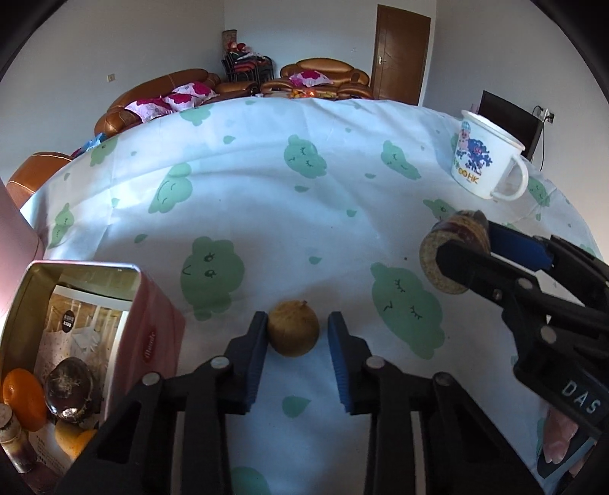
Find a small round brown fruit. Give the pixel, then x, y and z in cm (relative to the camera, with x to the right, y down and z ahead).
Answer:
(292, 327), at (-0.2, 3.0, 10.2)

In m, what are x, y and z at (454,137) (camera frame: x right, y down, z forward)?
(0.253, -0.199, 0.276)

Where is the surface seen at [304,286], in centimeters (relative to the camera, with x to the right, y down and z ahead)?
(0.4, 1.6, 14.3)

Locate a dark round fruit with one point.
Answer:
(68, 391)

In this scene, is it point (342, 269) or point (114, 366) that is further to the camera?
point (342, 269)

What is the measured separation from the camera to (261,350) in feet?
0.308

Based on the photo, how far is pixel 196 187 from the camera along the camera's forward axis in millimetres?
204

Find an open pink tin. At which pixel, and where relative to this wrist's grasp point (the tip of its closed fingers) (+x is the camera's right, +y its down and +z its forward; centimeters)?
(147, 335), offset (-6.7, -0.1, -4.5)

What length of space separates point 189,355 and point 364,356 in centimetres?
9.3

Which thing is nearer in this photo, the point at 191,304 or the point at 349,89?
the point at 191,304

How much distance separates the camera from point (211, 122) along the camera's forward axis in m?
0.222

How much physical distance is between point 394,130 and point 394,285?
9.13 inches

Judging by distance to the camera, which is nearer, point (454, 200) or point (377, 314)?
point (377, 314)

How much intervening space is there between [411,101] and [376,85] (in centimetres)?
67.0

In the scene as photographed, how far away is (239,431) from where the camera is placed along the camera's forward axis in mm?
88

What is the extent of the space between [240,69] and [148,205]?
3.881 m

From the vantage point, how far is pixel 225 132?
0.744 ft

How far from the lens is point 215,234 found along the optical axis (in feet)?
0.557

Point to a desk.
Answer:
(265,213)

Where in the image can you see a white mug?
[488,160]

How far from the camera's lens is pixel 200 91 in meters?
2.023

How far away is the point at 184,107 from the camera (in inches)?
68.81
